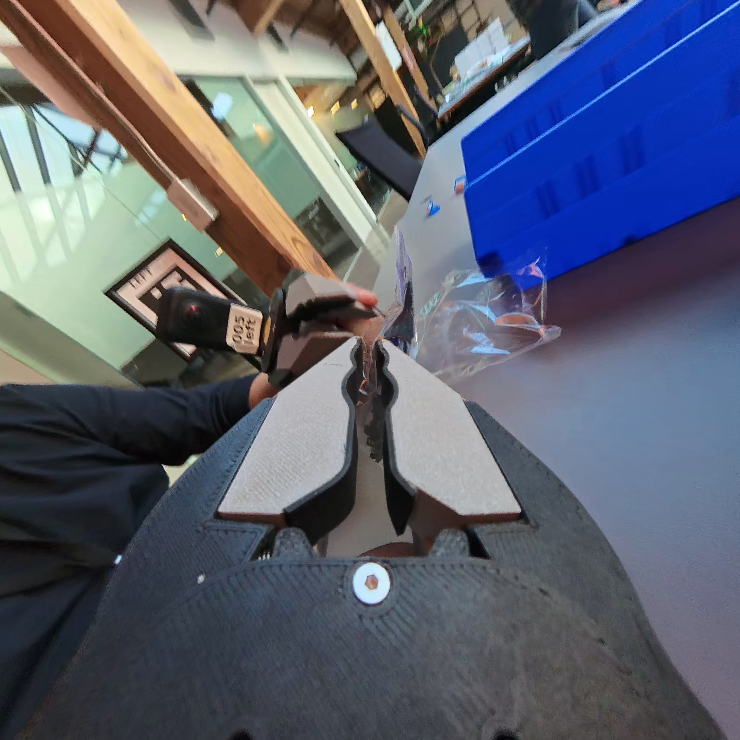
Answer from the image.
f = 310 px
**I'd like the distance from the camera to the surface at x=303, y=125.**
In camera coordinates, the surface at x=303, y=125 has a depth of 4636 mm.

**farther from camera: the surface at x=720, y=179 or the surface at x=314, y=174?**
Between the surface at x=720, y=179 and the surface at x=314, y=174, the more distant from the lens is the surface at x=314, y=174.

**Camera distance of the surface at x=646, y=53?**
As far as I can tell, the surface at x=646, y=53 is 283 mm from the camera.

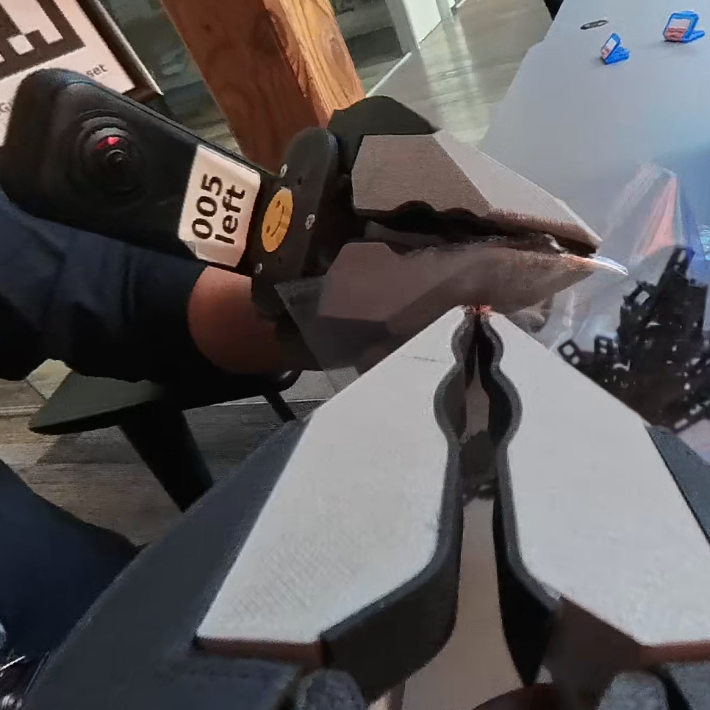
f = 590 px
**I'd like the distance from the camera to the surface at x=432, y=652.**
In camera coordinates, the surface at x=432, y=652 has a depth of 76 mm.

**farther from camera: the surface at x=188, y=336 or the surface at x=200, y=625?**
Between the surface at x=188, y=336 and the surface at x=200, y=625, the more distant from the lens is the surface at x=188, y=336.

**Camera distance of the surface at x=567, y=37?**
As far as I can tell, the surface at x=567, y=37 is 666 mm from the camera.

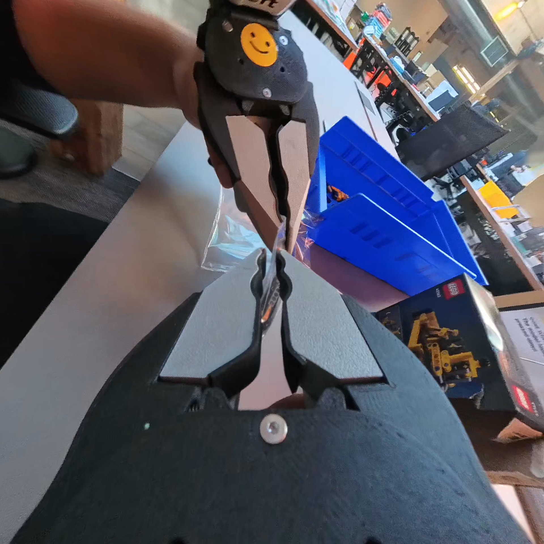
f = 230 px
**I'd like the distance from the camera to the surface at x=68, y=337.**
In camera coordinates, the surface at x=68, y=337 has a depth of 147 mm.

**farther from camera: the surface at x=323, y=225 or the surface at x=9, y=417?**
Between the surface at x=323, y=225 and the surface at x=9, y=417, the more distant from the lens is the surface at x=323, y=225.

**Camera distance of the surface at x=32, y=476?**
As far as I can tell, the surface at x=32, y=476 is 116 mm from the camera.

